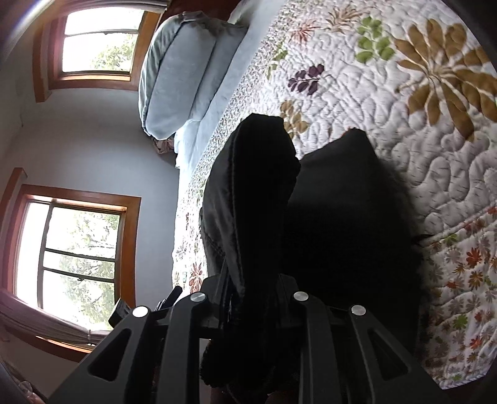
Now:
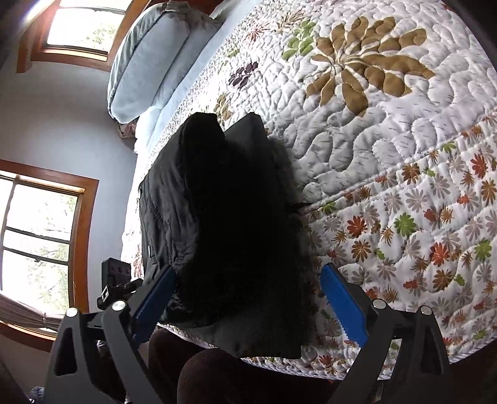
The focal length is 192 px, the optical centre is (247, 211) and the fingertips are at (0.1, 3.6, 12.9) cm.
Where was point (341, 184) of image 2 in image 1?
[461, 215]
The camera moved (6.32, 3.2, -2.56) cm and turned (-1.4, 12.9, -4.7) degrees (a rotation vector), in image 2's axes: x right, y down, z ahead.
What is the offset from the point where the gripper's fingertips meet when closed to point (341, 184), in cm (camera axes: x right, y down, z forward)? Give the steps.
Match in image 1: (461, 215)
Lens distortion: too large to triangulate
Depth by eye ~ 12.5 cm
Right of the camera ~ 6.7 cm
Down from the camera ~ -2.0 cm
From the fingertips = (right, down, depth) - fingertips = (6.7, -2.0, 12.5) - (0.1, 3.6, 12.9) = (6.6, -5.6, -0.4) cm
Is that point where the fingertips would close? no
